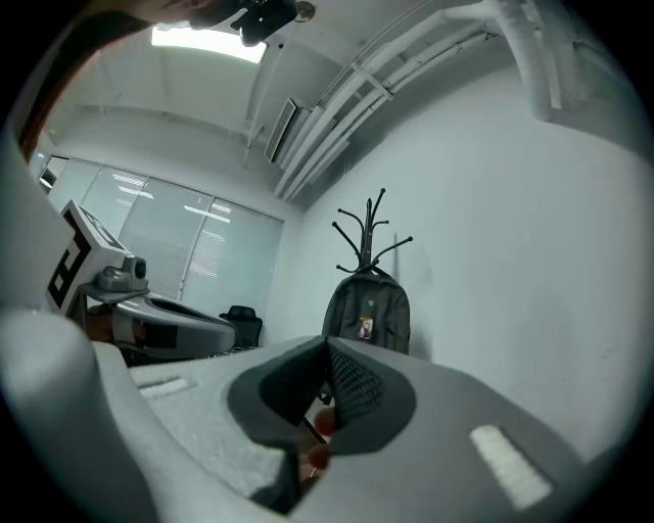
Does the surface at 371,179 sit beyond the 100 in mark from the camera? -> No
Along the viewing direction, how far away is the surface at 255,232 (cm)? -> 221.1 cm
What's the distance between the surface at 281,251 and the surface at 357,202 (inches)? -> 57.2 in
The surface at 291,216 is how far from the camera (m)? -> 2.568 m
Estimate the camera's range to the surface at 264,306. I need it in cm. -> 206.8 cm
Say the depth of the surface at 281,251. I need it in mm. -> 2353 mm
